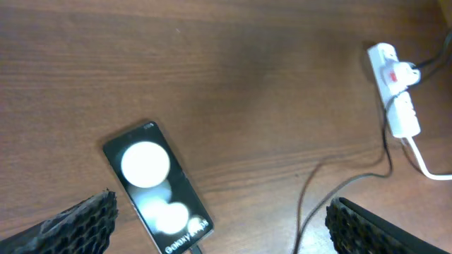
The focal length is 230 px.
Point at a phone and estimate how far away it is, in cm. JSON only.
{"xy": [174, 218], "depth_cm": 28.3}
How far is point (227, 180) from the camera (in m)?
0.325
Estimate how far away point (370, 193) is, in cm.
42.5
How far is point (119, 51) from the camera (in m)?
0.307
